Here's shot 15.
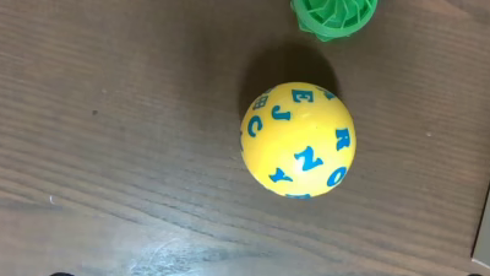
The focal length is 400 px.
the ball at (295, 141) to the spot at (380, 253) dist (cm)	12
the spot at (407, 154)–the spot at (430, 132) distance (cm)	2
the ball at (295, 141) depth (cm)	20
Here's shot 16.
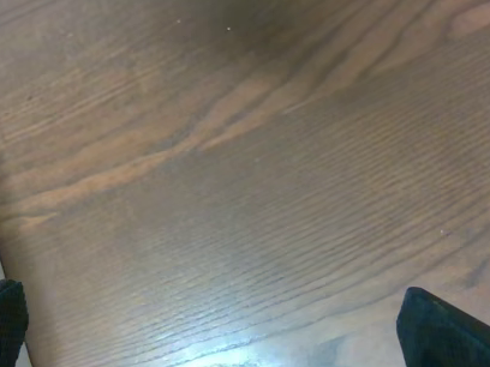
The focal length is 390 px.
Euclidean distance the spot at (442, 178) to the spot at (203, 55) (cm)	22
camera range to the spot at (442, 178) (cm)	32
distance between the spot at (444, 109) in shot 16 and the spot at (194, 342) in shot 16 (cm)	28
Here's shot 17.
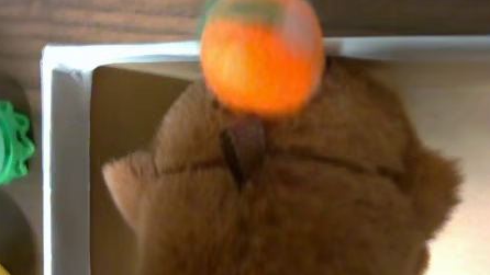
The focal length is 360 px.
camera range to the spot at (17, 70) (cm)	22
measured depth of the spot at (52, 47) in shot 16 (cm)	35
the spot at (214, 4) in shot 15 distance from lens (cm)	26
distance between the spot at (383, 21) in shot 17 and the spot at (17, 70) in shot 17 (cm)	21
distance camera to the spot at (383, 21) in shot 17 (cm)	15
